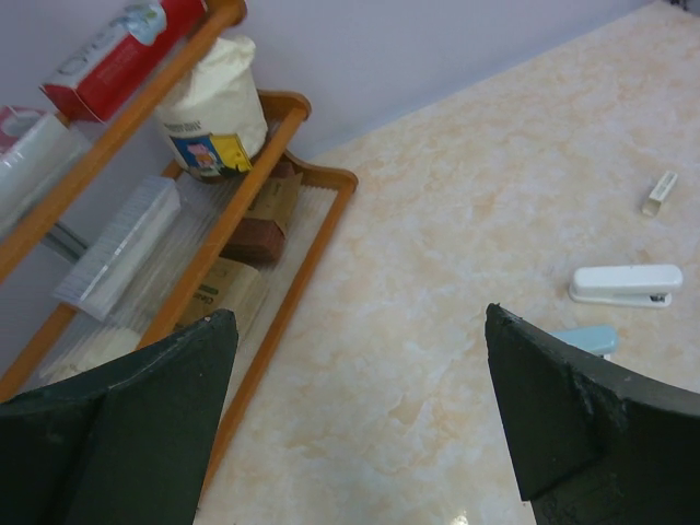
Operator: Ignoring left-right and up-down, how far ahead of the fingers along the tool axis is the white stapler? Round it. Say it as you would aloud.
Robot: twenty centimetres
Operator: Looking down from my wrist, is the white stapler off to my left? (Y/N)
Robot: N
